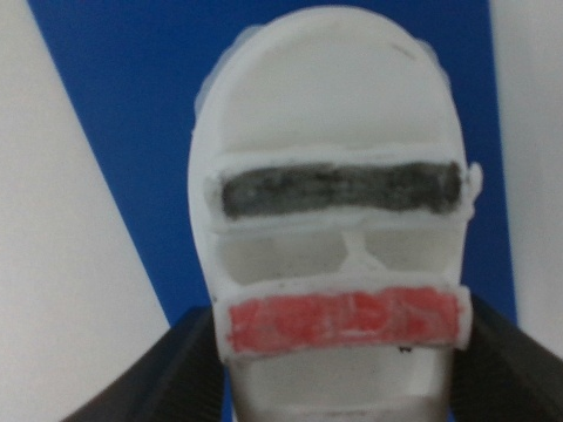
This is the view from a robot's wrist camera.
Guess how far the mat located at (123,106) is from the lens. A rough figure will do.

16 centimetres

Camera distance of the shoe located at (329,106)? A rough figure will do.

10 centimetres

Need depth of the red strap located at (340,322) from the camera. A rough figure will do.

9 centimetres

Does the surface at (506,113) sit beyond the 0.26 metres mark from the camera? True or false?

false

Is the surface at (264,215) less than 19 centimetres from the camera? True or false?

true

